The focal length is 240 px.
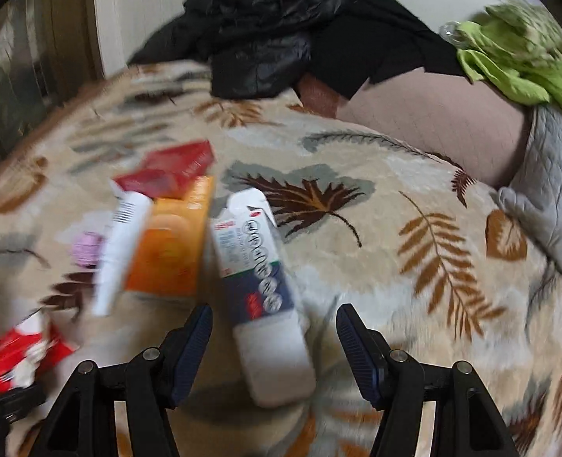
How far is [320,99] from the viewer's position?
1.278 ft

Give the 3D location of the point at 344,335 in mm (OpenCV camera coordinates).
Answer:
(29, 47, 96)

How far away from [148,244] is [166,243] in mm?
14

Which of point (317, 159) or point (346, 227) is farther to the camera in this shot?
point (317, 159)

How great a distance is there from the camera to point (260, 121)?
1.049ft

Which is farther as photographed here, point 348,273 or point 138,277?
point 348,273

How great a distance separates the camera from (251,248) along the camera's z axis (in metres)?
0.14

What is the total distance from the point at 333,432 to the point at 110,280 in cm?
17.9

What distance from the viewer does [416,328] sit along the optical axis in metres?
0.15

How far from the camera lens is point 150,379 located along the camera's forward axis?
0.06 metres

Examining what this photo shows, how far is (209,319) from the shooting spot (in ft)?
0.35

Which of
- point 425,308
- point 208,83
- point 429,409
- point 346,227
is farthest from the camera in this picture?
point 208,83

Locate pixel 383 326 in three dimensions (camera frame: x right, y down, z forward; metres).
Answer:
(0.074, 0.068, 0.149)

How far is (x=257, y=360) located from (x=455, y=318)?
0.554 feet

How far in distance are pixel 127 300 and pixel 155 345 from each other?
4.1 centimetres

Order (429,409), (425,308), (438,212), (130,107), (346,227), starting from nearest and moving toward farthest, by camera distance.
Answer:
(429,409) → (425,308) → (346,227) → (438,212) → (130,107)

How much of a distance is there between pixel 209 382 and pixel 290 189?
6.99 inches

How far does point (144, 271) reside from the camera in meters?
0.13

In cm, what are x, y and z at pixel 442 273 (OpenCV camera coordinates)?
(14.8, 3.9, 18.1)

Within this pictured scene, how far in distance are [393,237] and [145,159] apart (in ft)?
0.78

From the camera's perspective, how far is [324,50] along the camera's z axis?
0.33 meters

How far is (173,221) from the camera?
0.508 ft

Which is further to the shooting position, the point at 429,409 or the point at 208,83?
the point at 208,83
